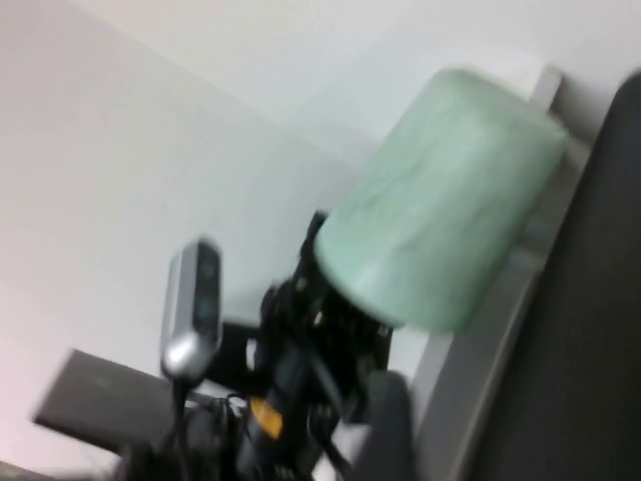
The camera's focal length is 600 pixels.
1. Is point (197, 166) less than 3 m out from the lens? Format: JSON
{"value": true}
2. Camera distance of point (69, 285) in m? Format: JSON
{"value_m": 1.32}
3. How far apart are point (197, 166) and point (69, 285) in real space, point to point in m? Format: JSON
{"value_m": 0.39}
4. what depth is point (186, 188) at
In m, please. Format: JSON
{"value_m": 1.41}
5. How far do you reckon point (186, 188) is from point (162, 194) in m? Format: JSON
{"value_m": 0.06}
6. What's the distance to point (229, 64) from the camera position in m? Format: JSON
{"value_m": 1.33}
